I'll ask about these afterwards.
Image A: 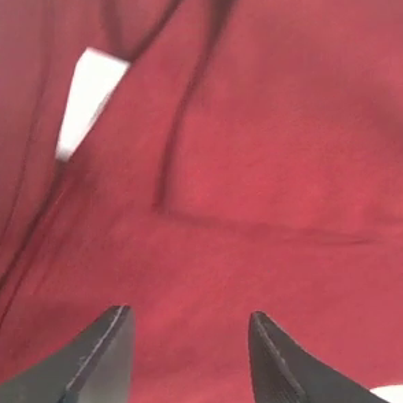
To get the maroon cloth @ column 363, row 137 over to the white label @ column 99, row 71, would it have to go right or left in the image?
Left
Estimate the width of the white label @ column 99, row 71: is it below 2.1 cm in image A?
Yes
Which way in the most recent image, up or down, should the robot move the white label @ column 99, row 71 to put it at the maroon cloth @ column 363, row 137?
Down
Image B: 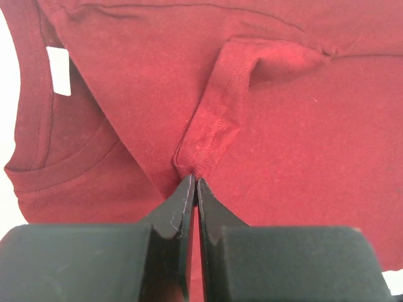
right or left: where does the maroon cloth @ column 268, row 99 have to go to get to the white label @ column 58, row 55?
Left
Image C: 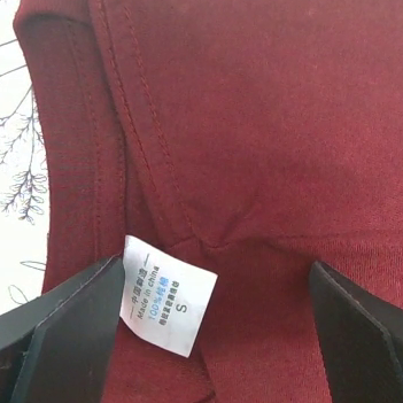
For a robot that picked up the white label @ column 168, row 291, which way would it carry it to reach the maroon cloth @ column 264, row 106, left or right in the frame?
Right
